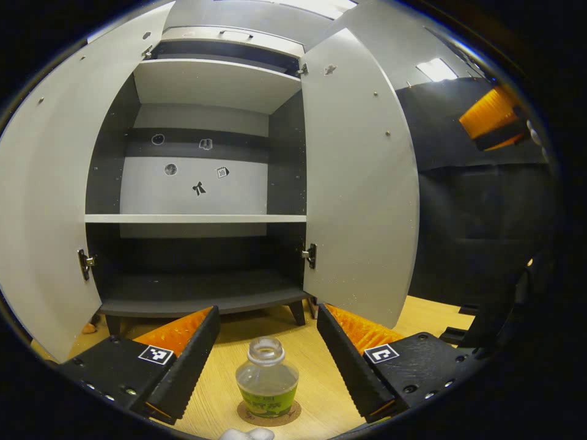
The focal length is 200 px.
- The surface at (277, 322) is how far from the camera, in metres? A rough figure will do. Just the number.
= 0.48
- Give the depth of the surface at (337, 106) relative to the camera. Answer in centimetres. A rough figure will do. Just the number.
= 33
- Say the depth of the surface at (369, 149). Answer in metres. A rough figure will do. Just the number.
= 0.28
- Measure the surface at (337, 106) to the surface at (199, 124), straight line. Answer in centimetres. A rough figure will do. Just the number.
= 43
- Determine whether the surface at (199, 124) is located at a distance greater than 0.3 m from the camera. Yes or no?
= Yes.
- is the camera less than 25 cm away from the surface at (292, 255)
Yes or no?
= No.
